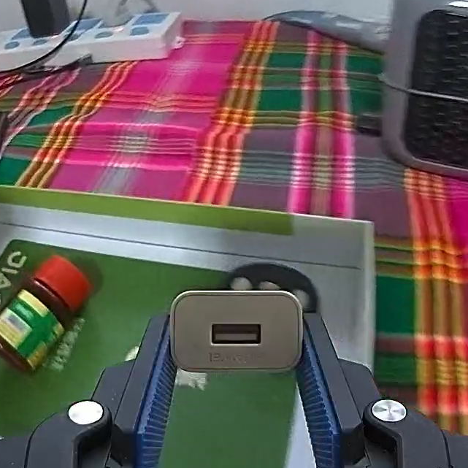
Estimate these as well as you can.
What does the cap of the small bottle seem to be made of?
The bottle's cap seems to be made of plastic.
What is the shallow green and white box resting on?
A colourful plaid cloth
What's the actual width across the grey USB charger at (236, 333) in mm? Leave out the unit.
20
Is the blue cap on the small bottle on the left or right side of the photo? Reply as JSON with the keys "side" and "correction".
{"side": "left", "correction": "The bottle's cap is red, not blue."}
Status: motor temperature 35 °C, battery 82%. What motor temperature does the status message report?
The motor temperature is reported as 35 °C.
Can you tell how far the grey USB charger at (236, 333) is from the camera in mm? Leave out the unit.
109
need distance the red cap at (66, 281) to the grey USB charger at (236, 333)
Report lengths in mm. Leave out the unit.
131
Okay, and how long is the grey USB charger at (236, 333) in mm? Leave out the unit.
33
